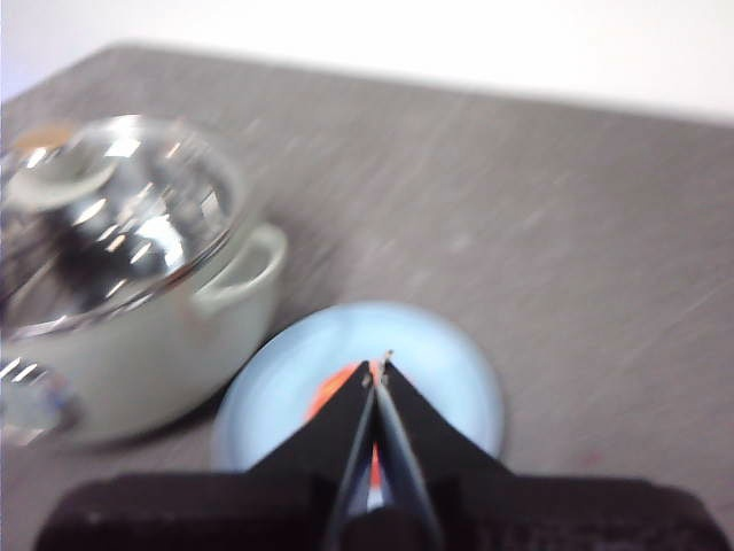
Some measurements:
Give a pixel on the plate, and its distance along the optical axis in m. Write 'skip' for anything that's not in the picture.
(459,367), 0.414 metres
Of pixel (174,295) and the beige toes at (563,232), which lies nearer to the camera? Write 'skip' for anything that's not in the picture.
skip
Can you tell how far pixel (249,315) is from the camera? Use m.
Roughly 0.382 metres
